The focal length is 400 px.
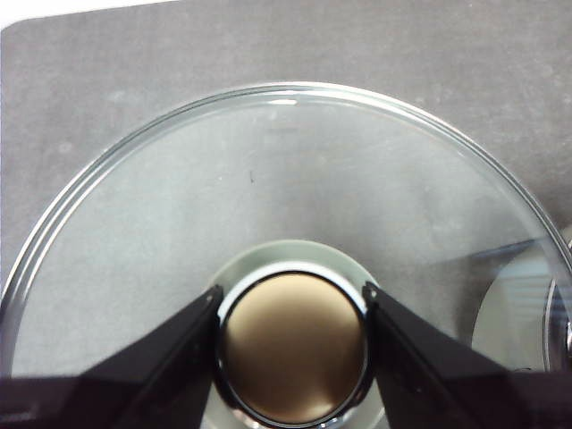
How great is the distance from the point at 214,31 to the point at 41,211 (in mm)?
312

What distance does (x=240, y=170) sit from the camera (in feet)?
1.49

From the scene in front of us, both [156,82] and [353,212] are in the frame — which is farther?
[156,82]

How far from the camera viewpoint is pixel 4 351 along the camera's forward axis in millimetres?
154

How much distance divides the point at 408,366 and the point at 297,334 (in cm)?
2.9

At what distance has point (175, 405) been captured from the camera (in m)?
0.09

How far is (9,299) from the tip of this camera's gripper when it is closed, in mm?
108

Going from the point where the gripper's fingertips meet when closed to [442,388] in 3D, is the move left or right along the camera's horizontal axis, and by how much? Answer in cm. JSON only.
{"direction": "right", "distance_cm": 2.8}

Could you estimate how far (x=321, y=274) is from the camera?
10.8 centimetres

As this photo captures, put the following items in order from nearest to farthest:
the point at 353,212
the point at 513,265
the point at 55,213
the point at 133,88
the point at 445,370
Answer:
the point at 445,370 → the point at 55,213 → the point at 513,265 → the point at 353,212 → the point at 133,88

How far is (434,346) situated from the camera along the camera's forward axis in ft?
0.29

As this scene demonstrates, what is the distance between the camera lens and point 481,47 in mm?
498

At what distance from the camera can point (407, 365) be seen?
89 millimetres

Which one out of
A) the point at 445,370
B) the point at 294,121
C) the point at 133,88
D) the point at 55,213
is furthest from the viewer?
the point at 133,88

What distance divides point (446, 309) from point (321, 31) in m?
0.38

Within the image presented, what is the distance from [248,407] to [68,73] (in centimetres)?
57.0

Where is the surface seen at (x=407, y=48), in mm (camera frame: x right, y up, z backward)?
(143, 207, -507)

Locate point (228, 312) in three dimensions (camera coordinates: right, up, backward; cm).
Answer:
(-1.7, -2.6, -10.7)

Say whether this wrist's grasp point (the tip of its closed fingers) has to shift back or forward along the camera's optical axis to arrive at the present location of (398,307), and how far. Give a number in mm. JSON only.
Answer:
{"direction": "back", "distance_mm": 22}

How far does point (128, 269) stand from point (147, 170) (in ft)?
0.38

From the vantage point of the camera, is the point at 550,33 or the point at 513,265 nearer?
the point at 513,265

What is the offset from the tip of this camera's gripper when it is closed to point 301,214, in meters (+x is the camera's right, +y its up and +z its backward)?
(0.009, 0.028, -0.295)

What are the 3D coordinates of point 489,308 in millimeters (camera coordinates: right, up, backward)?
(169, -81, -351)

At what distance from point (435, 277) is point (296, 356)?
12.56 inches

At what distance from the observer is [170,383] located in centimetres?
8.4

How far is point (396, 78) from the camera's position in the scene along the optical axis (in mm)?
490
